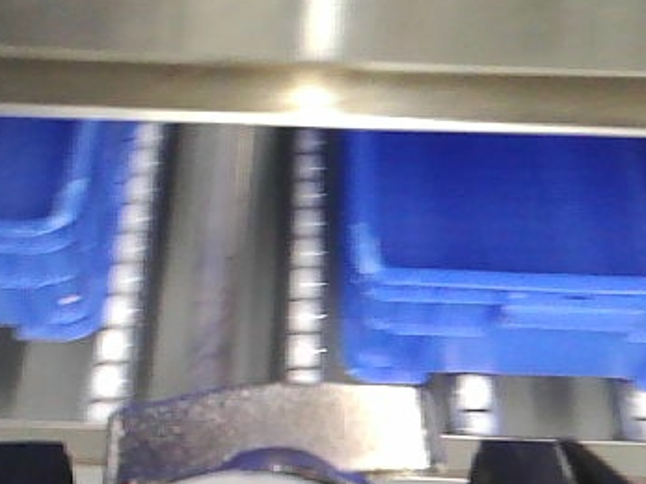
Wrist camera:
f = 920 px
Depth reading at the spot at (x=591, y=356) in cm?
It's roughly 80.1 centimeters from the lens.
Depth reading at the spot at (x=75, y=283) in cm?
It's roughly 78.5 centimeters from the lens.
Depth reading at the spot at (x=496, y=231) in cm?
It's roughly 88.7 centimeters from the lens.
